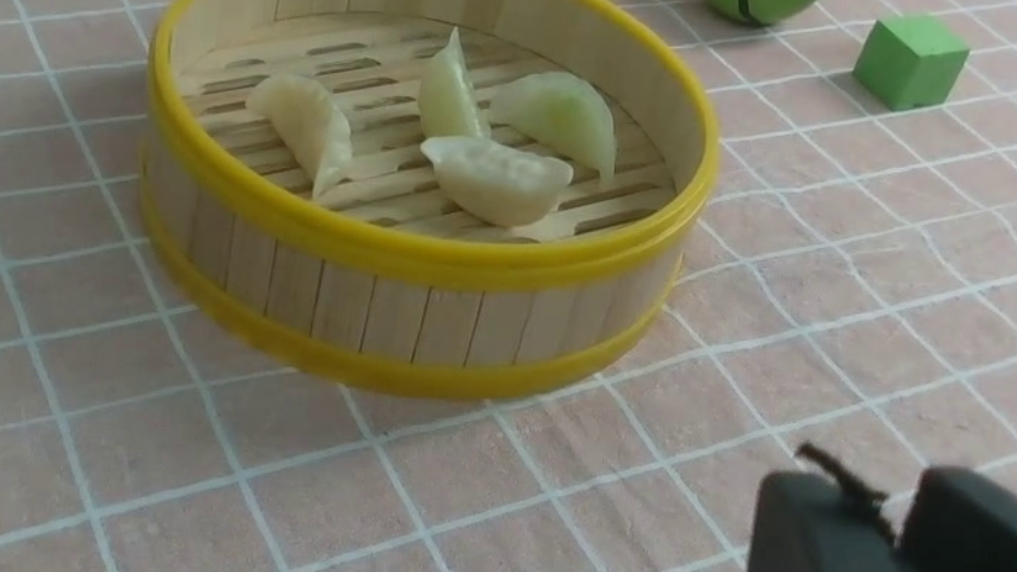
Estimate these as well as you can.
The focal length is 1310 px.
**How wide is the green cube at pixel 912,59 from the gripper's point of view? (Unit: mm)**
My estimate is 49 millimeters.

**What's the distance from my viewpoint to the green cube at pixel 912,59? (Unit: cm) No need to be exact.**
Looks like 66 centimeters.

